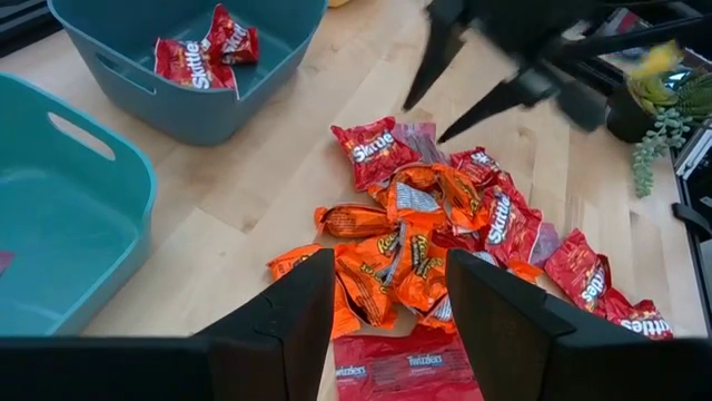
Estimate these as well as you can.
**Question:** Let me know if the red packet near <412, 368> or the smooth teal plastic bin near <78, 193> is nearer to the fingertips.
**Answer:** red packet

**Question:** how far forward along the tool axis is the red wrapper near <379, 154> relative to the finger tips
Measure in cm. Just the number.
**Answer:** 25.7

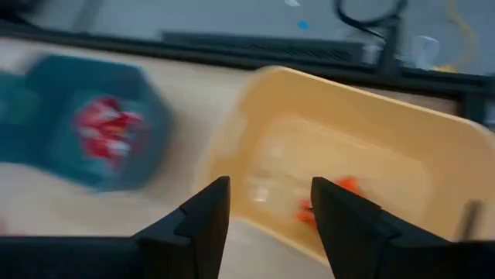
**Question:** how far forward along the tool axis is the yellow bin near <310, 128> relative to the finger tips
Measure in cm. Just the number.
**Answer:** 17.4

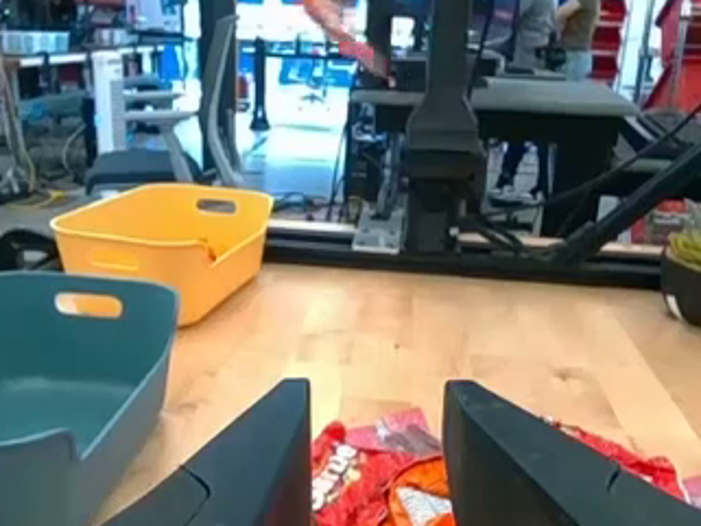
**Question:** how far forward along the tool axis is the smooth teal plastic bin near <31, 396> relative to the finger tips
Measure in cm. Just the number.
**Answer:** 32.0

